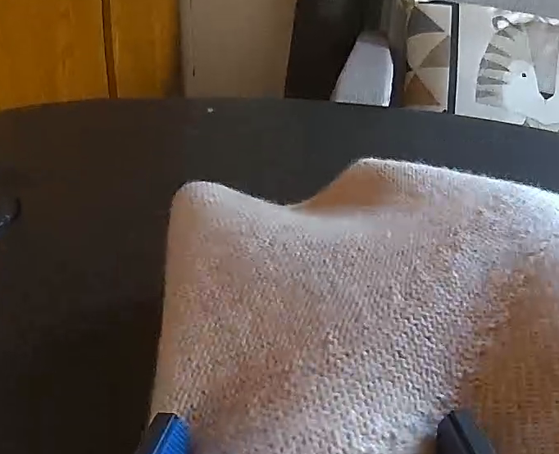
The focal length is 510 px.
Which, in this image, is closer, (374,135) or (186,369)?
(186,369)

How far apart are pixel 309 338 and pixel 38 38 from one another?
751 millimetres

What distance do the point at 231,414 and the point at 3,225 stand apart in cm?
24.3

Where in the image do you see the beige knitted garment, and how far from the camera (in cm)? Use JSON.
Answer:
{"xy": [399, 338], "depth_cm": 12.7}

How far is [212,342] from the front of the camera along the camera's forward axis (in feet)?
0.426

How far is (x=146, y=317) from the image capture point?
0.674ft

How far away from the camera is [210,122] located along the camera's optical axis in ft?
1.375

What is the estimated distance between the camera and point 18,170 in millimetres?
366

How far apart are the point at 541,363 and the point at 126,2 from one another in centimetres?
101.3

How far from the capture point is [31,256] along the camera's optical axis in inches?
9.98

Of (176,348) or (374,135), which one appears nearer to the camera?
(176,348)

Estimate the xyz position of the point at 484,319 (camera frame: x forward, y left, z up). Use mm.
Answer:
(133, -57, -25)

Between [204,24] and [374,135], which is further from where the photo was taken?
[204,24]

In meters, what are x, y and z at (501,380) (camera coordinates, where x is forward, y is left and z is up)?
(0.117, -0.057, -0.038)

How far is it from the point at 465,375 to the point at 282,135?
0.289 meters

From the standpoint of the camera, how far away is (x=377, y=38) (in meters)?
0.892

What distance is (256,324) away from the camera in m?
0.132

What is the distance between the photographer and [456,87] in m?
0.763
